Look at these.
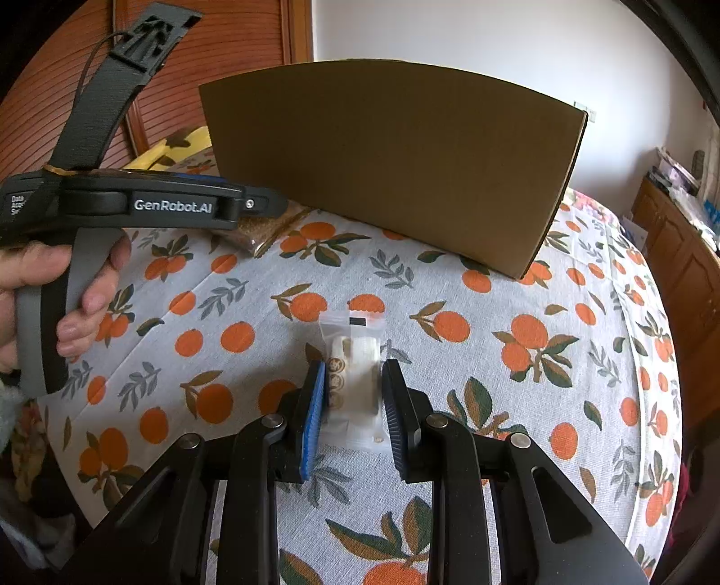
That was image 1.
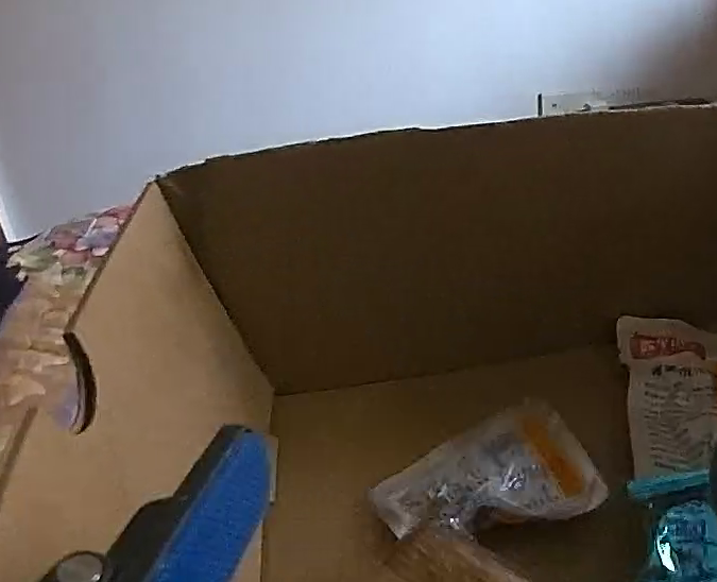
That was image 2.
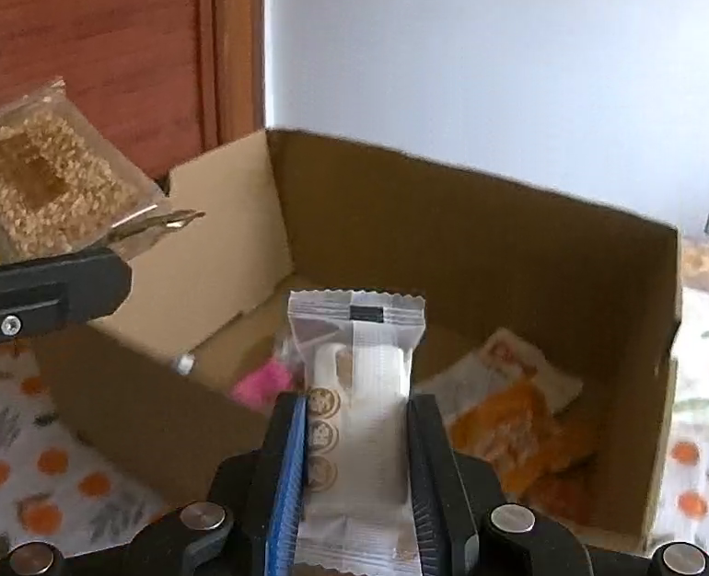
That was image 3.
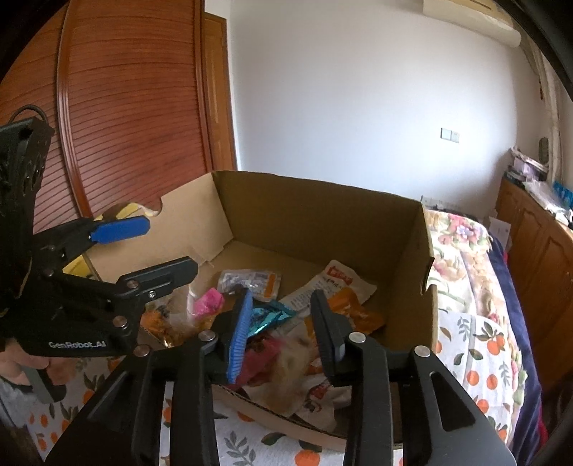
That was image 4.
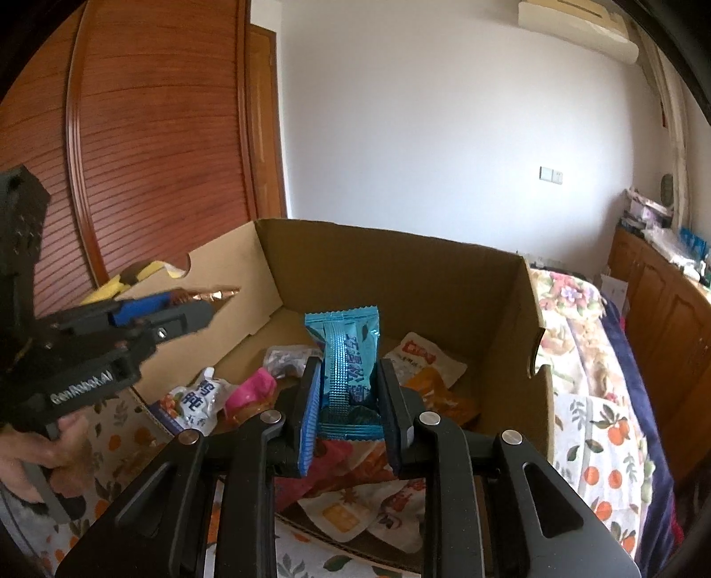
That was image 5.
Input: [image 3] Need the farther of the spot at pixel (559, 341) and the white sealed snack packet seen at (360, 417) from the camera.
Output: the spot at pixel (559, 341)
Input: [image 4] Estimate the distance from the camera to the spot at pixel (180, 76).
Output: 74.1 centimeters
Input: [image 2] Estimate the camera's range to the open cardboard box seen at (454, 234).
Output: 27.8 centimeters
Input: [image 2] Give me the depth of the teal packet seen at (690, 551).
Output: 17.7 centimeters
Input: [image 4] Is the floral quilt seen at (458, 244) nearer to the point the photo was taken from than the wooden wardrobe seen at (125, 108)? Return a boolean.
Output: false
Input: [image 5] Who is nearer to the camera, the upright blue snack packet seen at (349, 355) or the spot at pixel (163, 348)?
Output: the upright blue snack packet seen at (349, 355)
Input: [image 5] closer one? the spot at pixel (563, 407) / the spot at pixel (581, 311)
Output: the spot at pixel (563, 407)
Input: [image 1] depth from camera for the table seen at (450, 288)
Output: 16.5 centimeters
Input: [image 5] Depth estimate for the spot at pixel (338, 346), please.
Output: 12.1 centimeters
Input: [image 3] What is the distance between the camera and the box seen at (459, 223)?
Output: 37.1 centimeters
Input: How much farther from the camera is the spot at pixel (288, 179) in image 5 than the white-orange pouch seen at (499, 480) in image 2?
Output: 183.6 centimeters
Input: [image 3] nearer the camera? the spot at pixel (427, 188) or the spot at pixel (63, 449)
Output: the spot at pixel (63, 449)
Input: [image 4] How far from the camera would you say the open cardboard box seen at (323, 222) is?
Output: 27.9 centimeters
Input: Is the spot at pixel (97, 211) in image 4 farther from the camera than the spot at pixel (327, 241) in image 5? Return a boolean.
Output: true
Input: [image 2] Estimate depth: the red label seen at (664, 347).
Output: 28.6 centimeters
